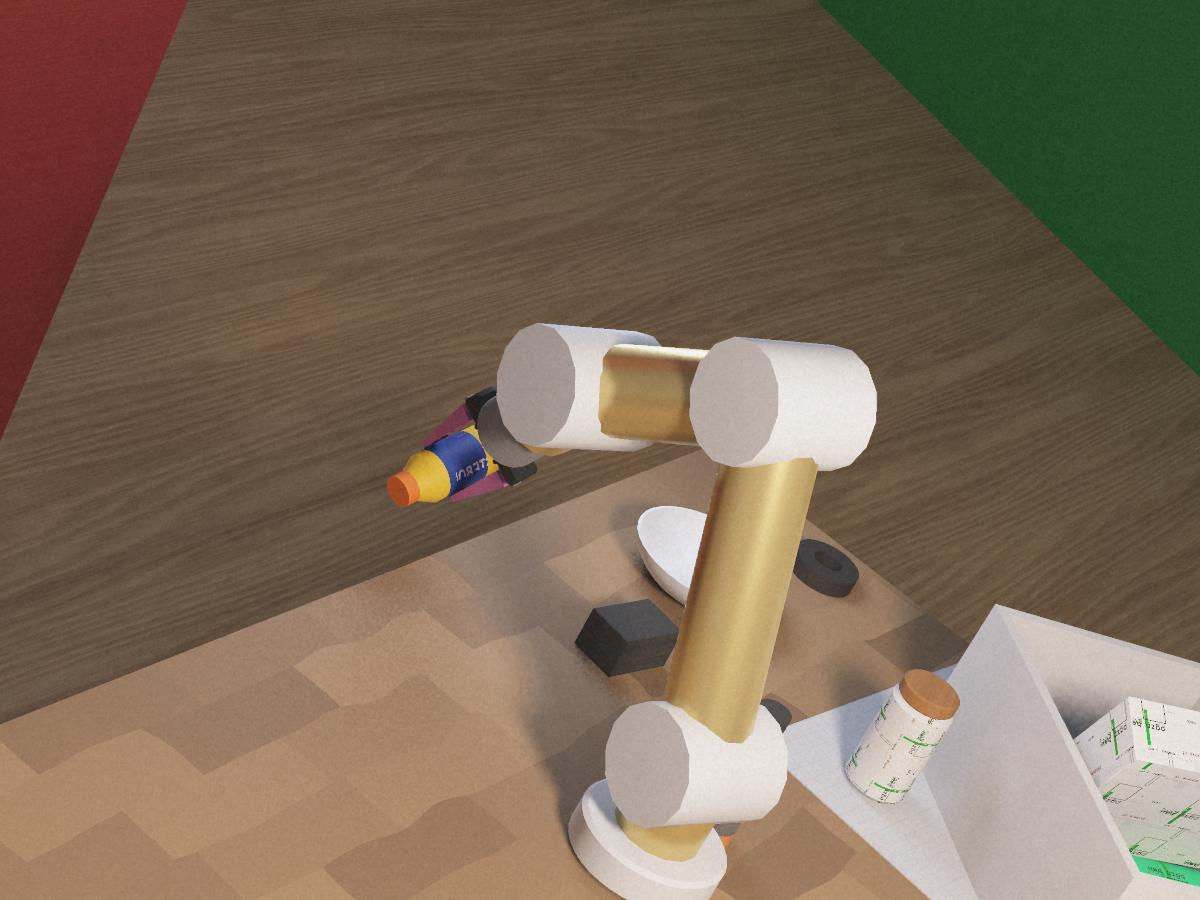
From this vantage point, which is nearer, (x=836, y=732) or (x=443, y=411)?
(x=836, y=732)

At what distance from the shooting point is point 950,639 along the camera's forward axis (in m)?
3.050

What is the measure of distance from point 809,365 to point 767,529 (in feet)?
0.440

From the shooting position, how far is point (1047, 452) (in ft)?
18.427

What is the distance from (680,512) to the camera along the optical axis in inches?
115.50

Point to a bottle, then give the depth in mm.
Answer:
[442, 469], 2658 mm

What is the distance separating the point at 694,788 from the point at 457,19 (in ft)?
12.962

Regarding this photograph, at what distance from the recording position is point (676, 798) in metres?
2.357

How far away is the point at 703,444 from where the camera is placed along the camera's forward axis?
2.349m

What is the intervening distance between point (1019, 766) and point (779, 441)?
51.0 cm

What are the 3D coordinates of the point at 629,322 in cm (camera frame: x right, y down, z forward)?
(5.2, -22.6, 526.1)

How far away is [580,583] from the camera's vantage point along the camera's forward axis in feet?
9.206

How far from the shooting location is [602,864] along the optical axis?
2.407 metres

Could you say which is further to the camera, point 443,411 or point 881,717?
point 443,411

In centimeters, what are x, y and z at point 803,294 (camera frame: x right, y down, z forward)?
(39.2, -29.9, 572.4)

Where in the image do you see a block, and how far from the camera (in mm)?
[628,637], 2676 mm

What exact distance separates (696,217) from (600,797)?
343.6 centimetres

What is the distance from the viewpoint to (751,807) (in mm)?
2412

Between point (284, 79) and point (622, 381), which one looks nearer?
point (622, 381)
